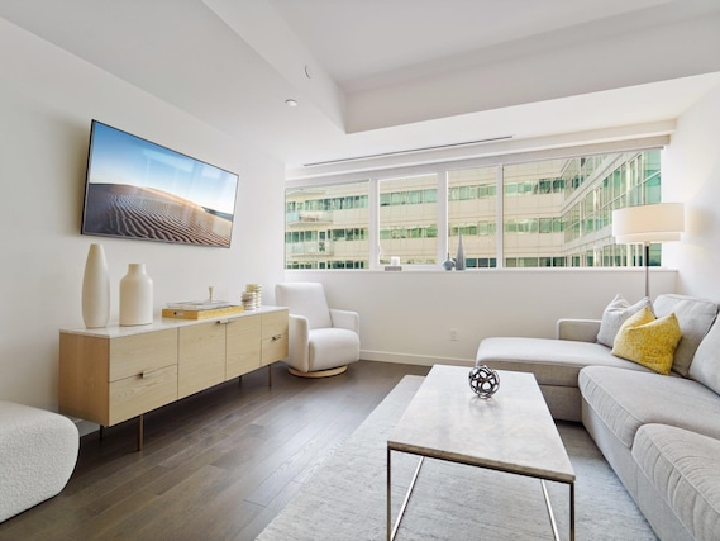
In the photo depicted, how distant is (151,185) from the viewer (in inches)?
95.3

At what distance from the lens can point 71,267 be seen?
82.2 inches

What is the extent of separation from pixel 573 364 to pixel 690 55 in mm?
2181

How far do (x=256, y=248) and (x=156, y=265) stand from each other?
116 cm

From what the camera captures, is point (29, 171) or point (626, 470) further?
point (29, 171)

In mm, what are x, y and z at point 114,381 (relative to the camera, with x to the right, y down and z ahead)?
(-1260, 574, 1793)

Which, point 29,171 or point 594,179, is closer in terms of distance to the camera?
point 29,171

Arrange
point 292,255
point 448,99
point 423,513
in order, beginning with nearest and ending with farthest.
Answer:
1. point 423,513
2. point 448,99
3. point 292,255

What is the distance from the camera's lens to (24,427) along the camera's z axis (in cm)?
145

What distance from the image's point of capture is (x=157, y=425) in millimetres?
2278

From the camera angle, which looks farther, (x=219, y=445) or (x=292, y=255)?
(x=292, y=255)

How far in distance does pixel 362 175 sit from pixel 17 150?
10.0ft

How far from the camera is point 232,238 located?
334 cm

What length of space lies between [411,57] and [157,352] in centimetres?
277

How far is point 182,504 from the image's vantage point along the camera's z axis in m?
1.49

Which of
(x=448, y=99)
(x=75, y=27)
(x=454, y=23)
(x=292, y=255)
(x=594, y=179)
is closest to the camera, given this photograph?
(x=75, y=27)

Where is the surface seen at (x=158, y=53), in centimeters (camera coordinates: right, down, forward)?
(-120, -130, 208)

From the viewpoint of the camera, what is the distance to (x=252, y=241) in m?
3.62

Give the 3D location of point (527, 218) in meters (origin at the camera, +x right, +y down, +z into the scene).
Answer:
(1.78, -0.55, 3.57)

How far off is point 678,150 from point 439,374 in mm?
2941

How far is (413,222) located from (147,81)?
2.76 metres

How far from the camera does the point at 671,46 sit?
2.22 m

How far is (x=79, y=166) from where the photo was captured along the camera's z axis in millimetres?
2120
